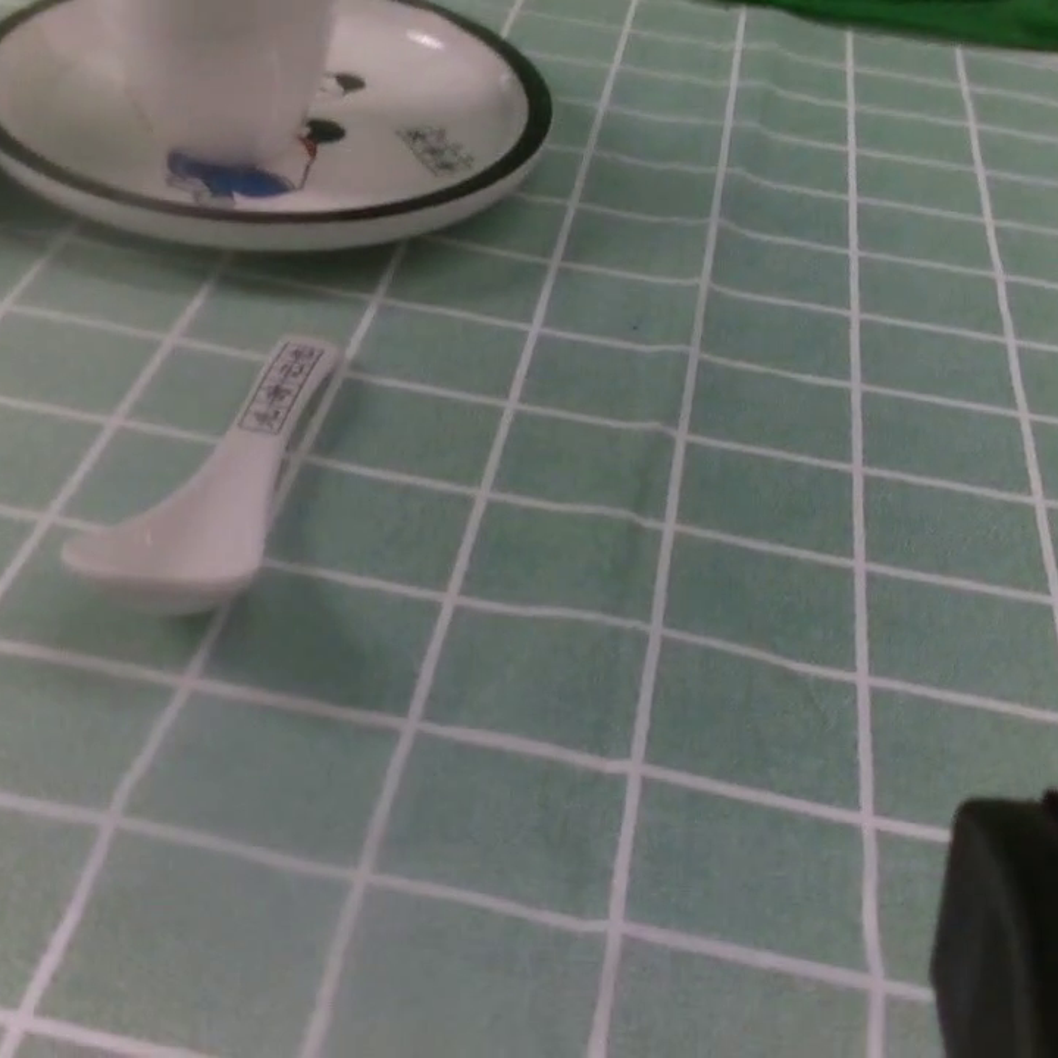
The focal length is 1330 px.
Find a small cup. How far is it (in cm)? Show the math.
Pixel: (224, 56)
Opposite edges: (125, 83), (319, 83)
Size in pixels = 319 - 125 = 194 px
Physical size ≈ 6.1 cm
Distance = focal length × physical size / size in pixels = 1330 × 6.1 / 194 = 41.8 cm
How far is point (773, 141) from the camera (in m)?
0.50
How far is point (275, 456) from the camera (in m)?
0.33
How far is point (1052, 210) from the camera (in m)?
0.48
